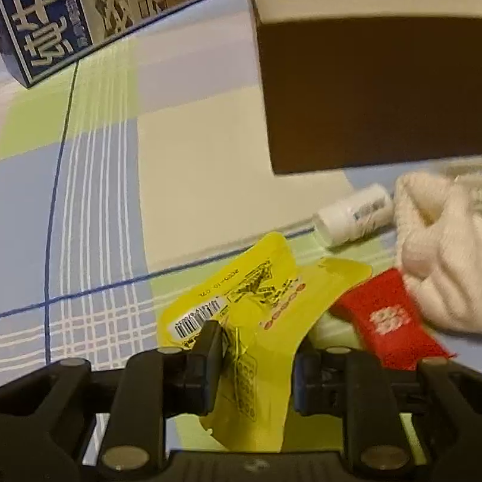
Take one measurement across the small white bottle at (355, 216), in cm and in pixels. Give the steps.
Real size: about 2.7 cm
Edges: (346, 197), (364, 236)
Size in the image = sqrt((364 - 346)^2 + (236 - 197)^2) = 43 px
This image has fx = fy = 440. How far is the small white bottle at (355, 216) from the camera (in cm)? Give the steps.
Distance = focal length * real size / size in the image = 440 * 2.7 / 43 = 27.6 cm
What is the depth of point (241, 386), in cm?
13.4
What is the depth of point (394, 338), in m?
0.204
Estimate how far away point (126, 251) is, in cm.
28.6
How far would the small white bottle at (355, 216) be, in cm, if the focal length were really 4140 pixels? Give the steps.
Distance = focal length * real size / size in the image = 4140 * 2.7 / 43 = 260.0 cm
